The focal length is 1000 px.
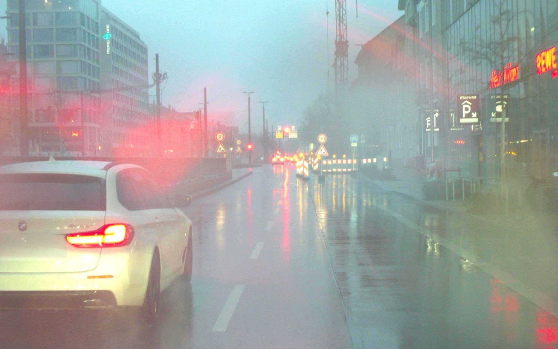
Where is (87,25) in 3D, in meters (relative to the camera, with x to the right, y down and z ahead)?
(-1.42, -1.08, 7.47)

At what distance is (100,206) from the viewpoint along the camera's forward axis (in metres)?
7.54

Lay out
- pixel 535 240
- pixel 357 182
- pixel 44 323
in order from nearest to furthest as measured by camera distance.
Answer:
pixel 44 323 < pixel 535 240 < pixel 357 182

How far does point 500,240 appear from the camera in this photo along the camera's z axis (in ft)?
86.5

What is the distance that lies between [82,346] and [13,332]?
503mm

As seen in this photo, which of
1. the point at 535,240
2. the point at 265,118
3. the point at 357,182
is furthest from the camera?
the point at 357,182

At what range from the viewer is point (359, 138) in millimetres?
73073

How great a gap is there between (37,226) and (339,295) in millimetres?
57518

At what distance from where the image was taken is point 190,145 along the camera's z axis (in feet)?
209

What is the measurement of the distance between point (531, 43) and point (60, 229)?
22092mm

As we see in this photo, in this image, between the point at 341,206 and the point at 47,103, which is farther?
the point at 341,206

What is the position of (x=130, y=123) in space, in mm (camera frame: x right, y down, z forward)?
(-1101, -356, 7463)

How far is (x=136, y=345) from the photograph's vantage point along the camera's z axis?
23.9 ft

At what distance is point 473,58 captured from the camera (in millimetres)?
26195

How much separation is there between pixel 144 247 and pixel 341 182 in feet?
232

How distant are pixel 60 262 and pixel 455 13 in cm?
5611

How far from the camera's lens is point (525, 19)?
25.8 m

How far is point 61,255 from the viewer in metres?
7.27

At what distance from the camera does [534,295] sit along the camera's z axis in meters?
11.5

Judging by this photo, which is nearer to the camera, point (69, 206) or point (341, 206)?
point (69, 206)

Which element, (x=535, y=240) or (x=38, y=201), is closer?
(x=38, y=201)

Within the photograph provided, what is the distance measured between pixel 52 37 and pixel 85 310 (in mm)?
1989

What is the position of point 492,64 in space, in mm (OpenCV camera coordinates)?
(5797, -2848, 26784)
